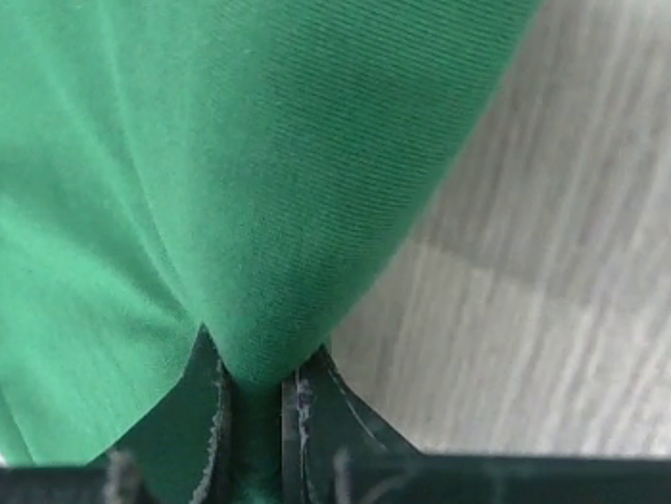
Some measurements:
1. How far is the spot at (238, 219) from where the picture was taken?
Approximately 113 mm.
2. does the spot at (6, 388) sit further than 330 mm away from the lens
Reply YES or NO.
NO.
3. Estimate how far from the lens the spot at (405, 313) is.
Approximately 181 mm.
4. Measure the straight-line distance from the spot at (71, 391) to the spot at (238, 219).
Approximately 113 mm.
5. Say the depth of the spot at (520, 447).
Approximately 179 mm.
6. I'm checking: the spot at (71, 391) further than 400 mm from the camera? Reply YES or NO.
NO.
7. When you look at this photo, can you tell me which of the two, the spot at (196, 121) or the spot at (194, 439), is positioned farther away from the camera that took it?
The spot at (196, 121).
